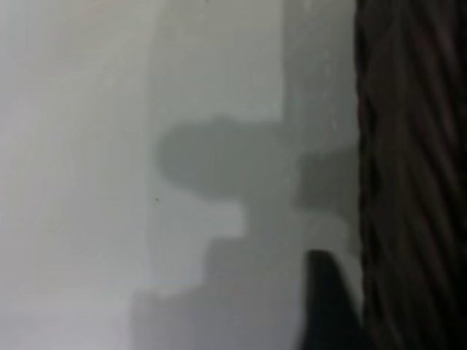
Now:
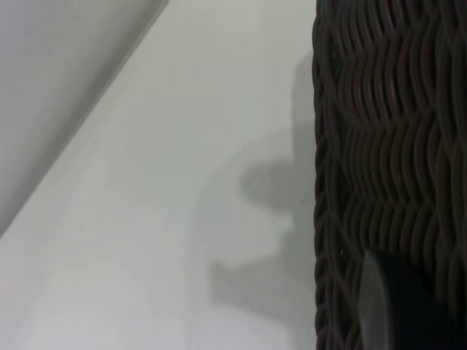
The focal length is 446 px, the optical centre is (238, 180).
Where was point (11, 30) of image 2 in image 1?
out of view
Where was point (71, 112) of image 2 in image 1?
out of view
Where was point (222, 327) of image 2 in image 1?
out of view
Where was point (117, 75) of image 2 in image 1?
out of view
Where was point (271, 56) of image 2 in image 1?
out of view
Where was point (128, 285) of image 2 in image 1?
out of view
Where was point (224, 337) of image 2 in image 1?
out of view
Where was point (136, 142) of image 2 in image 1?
out of view
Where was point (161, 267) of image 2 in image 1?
out of view
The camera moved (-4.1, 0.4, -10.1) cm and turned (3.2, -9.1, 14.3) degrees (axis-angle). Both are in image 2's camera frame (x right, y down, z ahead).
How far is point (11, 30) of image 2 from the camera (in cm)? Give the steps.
In image 1: out of view, so can't triangulate
Depth by eye ~ 27.9 cm
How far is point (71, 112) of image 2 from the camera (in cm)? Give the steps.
In image 1: out of view, so can't triangulate
Depth by eye ~ 33.3 cm
